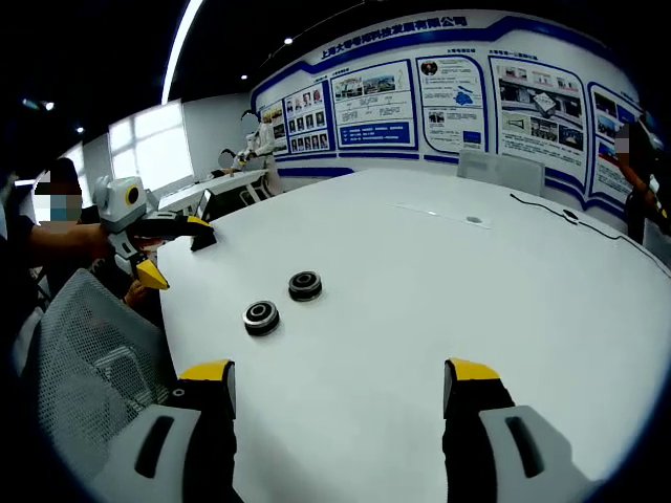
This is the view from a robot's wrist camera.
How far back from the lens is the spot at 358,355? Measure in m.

0.196 m

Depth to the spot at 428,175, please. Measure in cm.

95.5 cm

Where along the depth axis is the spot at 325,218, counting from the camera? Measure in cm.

52.9 cm

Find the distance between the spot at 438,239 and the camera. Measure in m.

0.382 m

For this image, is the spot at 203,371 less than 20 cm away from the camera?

yep

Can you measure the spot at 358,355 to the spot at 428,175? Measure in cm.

99.4 cm

